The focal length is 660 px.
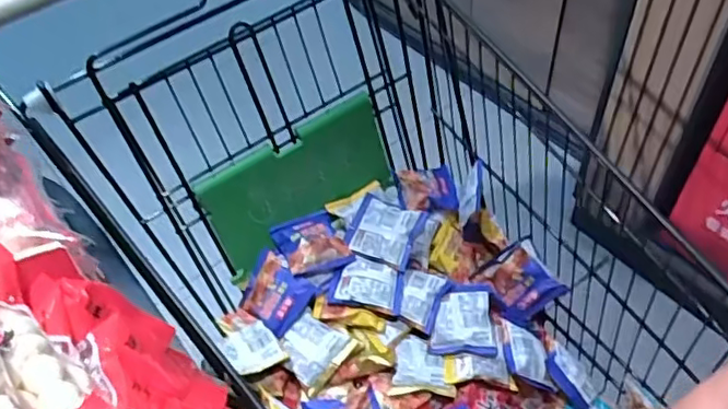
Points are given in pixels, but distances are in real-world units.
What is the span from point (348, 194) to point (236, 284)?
0.626ft

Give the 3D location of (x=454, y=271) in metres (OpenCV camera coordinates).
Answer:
(0.117, 0.087, 0.859)

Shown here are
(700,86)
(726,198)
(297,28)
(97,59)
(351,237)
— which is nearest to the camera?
(97,59)

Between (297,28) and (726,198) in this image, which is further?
(726,198)

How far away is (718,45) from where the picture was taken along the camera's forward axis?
3.164ft

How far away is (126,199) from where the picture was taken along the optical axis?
2.473 ft

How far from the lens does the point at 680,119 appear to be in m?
1.109

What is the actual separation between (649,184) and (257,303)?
0.790 m

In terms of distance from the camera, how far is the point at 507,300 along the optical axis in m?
0.841

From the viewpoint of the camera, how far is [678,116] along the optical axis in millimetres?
1108

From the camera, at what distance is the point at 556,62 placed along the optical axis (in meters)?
1.532

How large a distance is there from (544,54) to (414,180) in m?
0.848

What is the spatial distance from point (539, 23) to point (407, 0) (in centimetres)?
79.1

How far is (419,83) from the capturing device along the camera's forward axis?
2.969ft

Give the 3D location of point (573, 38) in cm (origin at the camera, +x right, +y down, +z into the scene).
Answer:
(46.5, -36.8, 146.9)

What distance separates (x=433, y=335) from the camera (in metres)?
0.818

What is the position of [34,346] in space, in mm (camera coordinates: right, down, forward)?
(-121, 52, 242)

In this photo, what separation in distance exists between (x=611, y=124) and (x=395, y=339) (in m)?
0.625

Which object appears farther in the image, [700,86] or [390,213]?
[700,86]

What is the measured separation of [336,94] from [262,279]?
251 mm

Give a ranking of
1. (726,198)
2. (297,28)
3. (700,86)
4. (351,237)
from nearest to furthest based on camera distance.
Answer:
(297,28)
(351,237)
(700,86)
(726,198)

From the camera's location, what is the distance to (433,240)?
876 millimetres

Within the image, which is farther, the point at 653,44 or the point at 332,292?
the point at 653,44
